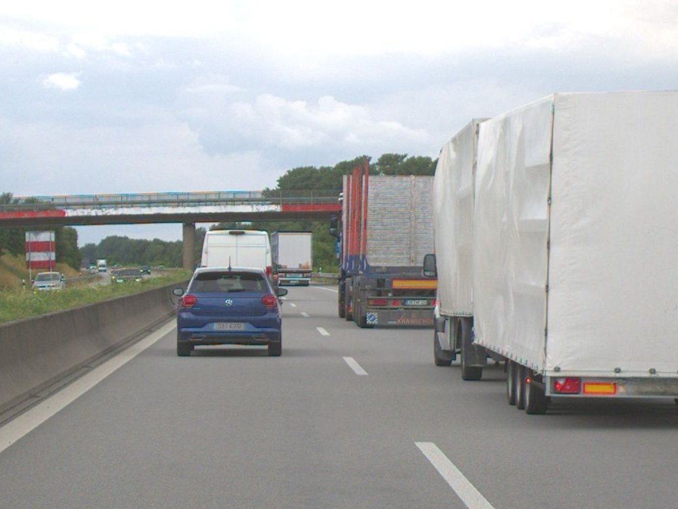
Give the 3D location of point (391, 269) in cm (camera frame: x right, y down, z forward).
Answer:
(118, 34, 5251)

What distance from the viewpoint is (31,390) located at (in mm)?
24263

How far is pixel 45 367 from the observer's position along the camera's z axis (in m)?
26.5

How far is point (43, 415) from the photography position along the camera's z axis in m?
22.4

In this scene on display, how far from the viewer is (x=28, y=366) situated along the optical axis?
25.2m

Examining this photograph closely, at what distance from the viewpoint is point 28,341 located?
84.1 ft

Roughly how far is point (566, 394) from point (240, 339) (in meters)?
14.4

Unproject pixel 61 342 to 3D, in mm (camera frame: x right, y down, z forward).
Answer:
(-3491, 1102, 29096)

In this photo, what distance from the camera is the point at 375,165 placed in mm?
57901

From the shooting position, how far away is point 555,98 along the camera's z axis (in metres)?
22.0

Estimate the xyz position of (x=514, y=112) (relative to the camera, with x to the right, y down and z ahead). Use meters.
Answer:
(2.04, -1.63, 27.12)

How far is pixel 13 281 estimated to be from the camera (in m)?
31.0

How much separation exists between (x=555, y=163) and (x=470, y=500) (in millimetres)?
7869

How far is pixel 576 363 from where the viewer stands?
20.0 metres
